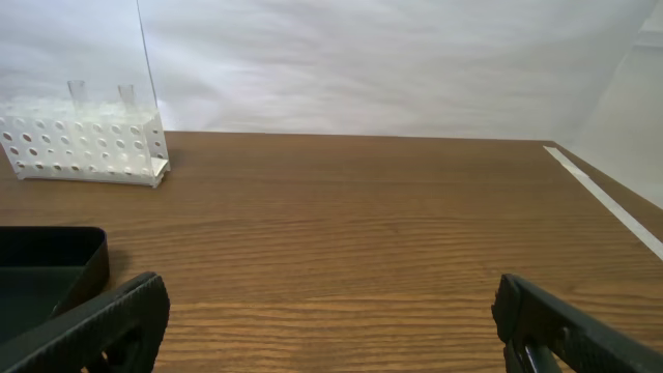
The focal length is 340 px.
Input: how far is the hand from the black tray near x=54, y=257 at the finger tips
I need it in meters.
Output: 0.334
